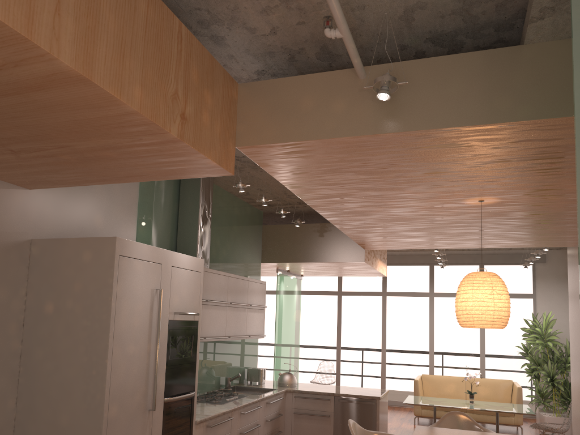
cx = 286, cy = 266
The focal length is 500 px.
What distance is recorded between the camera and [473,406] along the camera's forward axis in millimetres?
7680

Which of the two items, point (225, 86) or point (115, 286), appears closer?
point (225, 86)

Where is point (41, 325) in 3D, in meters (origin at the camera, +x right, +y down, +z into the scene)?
(-1.66, 0.41, 3.40)

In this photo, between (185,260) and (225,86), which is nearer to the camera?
(225,86)

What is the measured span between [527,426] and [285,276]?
17.1ft

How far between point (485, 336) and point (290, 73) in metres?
8.66

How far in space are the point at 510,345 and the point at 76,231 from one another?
9.08 m

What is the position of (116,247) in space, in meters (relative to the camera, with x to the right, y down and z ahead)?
(-1.11, -0.12, 3.28)

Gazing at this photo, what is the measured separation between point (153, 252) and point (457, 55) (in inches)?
93.4

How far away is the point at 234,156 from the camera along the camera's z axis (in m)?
2.99

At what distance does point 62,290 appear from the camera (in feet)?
11.1

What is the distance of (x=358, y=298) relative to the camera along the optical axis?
11.4 meters

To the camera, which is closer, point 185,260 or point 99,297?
point 99,297

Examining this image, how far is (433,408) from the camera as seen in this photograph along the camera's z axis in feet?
29.0

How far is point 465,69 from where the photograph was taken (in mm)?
2607

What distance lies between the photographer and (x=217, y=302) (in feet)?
17.2

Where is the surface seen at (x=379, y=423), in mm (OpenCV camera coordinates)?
(1109, 1881, 5977)

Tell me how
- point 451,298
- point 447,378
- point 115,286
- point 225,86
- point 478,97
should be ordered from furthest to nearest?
point 451,298
point 447,378
point 115,286
point 225,86
point 478,97

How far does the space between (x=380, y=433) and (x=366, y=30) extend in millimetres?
3640

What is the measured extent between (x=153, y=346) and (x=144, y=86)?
2078 millimetres

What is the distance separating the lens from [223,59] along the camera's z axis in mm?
3162

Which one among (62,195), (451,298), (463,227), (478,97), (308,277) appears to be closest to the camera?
(478,97)

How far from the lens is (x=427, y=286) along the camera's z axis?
10921mm
